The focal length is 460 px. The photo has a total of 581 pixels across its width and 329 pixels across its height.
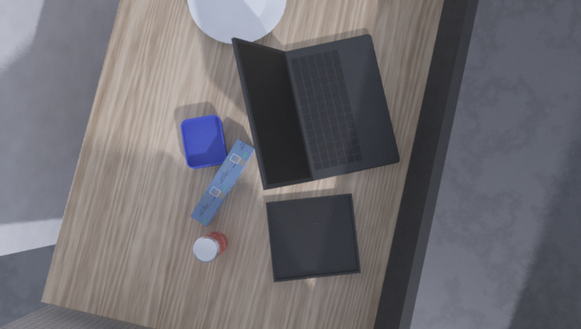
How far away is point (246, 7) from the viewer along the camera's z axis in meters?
1.083

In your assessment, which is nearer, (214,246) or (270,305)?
(214,246)

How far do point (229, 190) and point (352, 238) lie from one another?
0.300m

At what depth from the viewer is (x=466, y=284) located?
5.681 feet

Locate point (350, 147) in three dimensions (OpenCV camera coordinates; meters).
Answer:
(0.137, -0.038, 1.053)

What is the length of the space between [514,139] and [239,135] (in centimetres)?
120.6

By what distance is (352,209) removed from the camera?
104.5 cm

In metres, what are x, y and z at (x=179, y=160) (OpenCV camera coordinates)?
(-0.256, -0.009, 1.063)

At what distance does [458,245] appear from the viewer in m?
1.741

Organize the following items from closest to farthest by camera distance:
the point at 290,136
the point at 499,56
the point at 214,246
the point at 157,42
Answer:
the point at 214,246 < the point at 290,136 < the point at 157,42 < the point at 499,56

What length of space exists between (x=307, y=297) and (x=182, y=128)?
478 millimetres

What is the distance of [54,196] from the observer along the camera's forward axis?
1.615 meters

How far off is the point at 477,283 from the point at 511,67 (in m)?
0.840

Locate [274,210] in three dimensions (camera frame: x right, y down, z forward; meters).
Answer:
(-0.037, 0.106, 1.053)

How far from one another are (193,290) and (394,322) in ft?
1.471

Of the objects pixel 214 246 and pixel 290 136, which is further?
pixel 290 136

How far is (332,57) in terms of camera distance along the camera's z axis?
1.066 metres

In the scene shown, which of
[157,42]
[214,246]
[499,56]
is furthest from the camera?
[499,56]

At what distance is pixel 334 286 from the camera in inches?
41.15

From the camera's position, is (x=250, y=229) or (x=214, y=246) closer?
(x=214, y=246)

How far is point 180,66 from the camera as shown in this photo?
3.534 ft

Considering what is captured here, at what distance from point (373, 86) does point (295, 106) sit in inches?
7.38

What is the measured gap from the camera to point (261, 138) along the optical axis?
0.911 m
